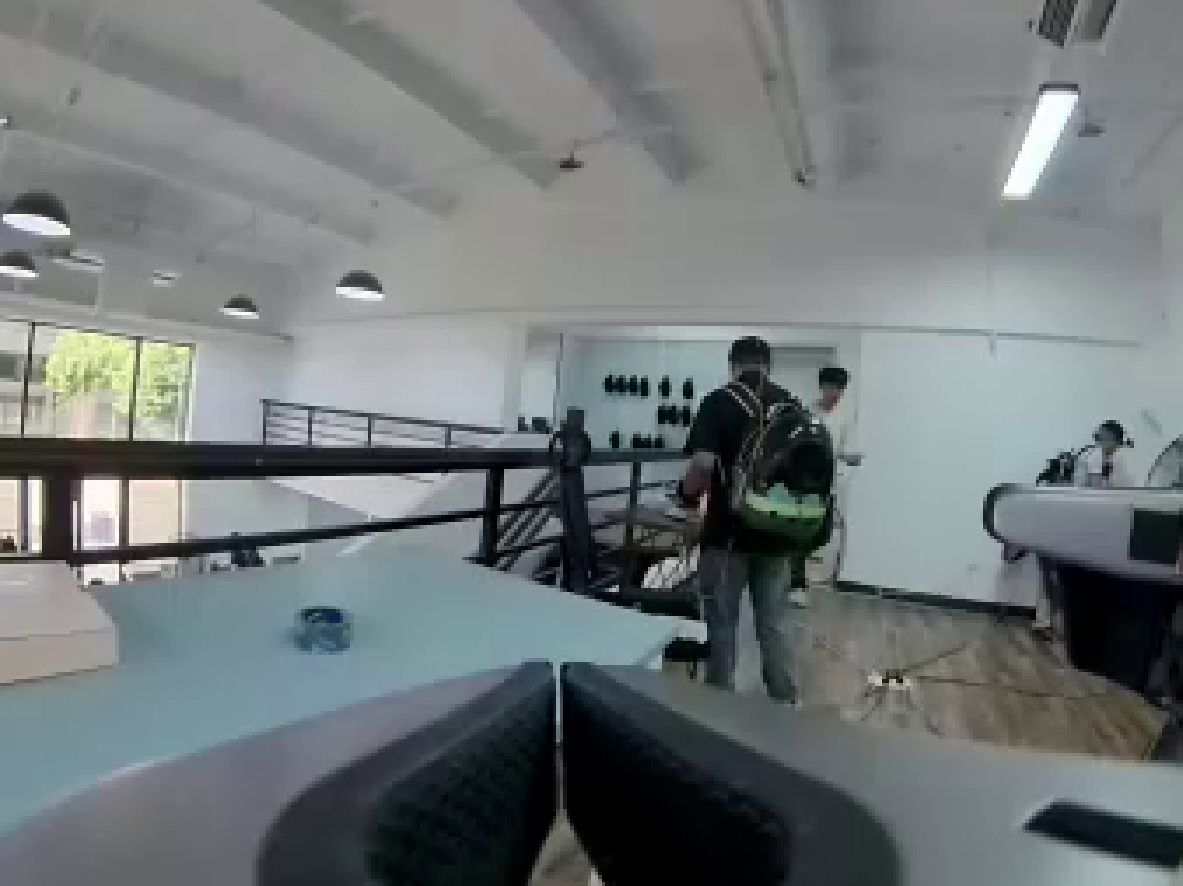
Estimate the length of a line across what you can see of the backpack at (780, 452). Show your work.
Actual size ≈ 50.4 cm
Edge pixels: (780, 400), (780, 537)
Size in the image = 537 - 400 = 137 px
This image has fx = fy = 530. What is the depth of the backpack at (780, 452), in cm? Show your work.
Depth = focal length * actual size / size in the image = 530 * 50.4 / 137 = 195.0 cm
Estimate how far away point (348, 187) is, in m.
5.417
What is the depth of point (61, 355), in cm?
473.2
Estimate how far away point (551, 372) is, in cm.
638.5
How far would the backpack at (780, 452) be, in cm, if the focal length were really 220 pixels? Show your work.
Depth = focal length * actual size / size in the image = 220 * 50.4 / 137 = 80.9 cm
